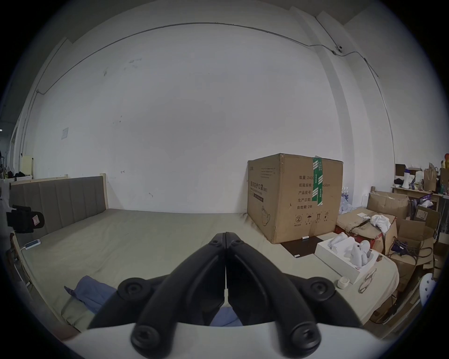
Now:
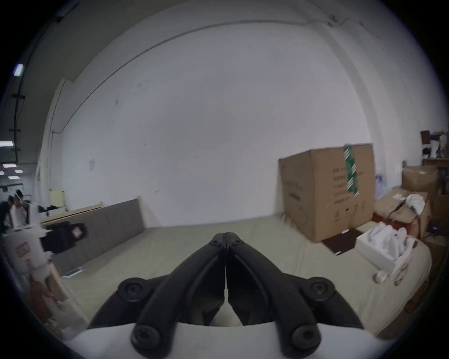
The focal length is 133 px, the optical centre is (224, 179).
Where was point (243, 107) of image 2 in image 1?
[225, 104]
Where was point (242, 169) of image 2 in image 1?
[211, 163]
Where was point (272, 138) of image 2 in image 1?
[246, 140]
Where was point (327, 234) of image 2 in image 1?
[286, 237]
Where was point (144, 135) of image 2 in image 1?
[123, 112]
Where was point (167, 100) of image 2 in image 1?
[155, 81]
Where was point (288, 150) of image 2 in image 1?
[260, 154]
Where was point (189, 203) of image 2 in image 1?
[153, 189]
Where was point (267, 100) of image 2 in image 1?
[250, 103]
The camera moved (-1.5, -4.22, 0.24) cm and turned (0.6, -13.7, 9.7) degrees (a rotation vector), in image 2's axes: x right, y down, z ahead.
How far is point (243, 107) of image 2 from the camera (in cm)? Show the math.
In image 1: (225, 104)
Lens distortion: too large to triangulate
Depth by eye ~ 114.6 cm
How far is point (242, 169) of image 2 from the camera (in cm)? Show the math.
In image 1: (211, 163)
Lens distortion: small
Without the rotation = (211, 163) rotated by (-0.6, 13.7, -9.7) degrees = (240, 164)
Shift in y = 164 - 169 = -5 px, too small to triangulate
Depth by eye ~ 119.0 cm
